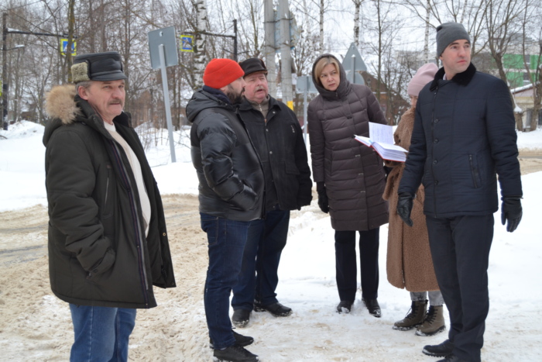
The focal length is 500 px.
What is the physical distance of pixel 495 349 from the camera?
3363 millimetres

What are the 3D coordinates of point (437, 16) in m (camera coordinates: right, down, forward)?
(8.34, -8.24, 25.05)

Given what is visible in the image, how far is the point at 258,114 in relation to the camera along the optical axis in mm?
4148

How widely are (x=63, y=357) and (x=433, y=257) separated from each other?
8.74ft

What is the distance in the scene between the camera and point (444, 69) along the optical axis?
3.21 m

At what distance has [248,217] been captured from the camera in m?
3.41

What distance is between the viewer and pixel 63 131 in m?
2.35

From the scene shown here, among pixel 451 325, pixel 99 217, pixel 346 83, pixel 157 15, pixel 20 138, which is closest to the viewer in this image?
pixel 99 217

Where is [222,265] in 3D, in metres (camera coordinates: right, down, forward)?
(-0.33, 0.57, 3.36)

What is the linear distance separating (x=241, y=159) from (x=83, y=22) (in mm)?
14455

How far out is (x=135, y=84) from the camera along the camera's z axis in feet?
71.8

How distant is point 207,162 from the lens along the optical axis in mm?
3123

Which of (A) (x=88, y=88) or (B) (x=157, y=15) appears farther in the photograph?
(B) (x=157, y=15)

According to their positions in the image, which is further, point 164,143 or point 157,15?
point 164,143

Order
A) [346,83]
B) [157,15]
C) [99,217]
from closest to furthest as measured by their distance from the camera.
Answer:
[99,217] → [346,83] → [157,15]

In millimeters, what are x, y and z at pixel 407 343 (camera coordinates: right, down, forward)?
(989, 1171, 3607)

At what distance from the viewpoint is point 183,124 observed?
36406 mm

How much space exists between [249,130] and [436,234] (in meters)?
1.69

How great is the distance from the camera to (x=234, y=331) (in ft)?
12.4

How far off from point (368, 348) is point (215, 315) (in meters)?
1.10

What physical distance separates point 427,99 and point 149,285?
2.09m

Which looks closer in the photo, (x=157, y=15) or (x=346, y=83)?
(x=346, y=83)

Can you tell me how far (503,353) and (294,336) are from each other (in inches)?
56.8
